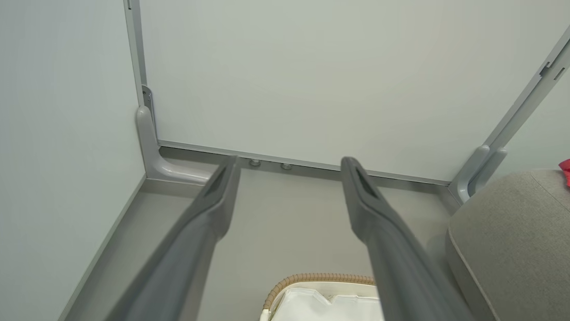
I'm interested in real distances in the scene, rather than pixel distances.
distance from point column 460, row 191 to point column 8, row 191 is roughly 103.1 centimeters
The straight-line distance between point column 336, row 31 and point column 403, row 172 is 49.7 centimeters.
The Euclidean distance from point column 423, row 172 to point column 83, row 200 measures 87.2 centimeters.
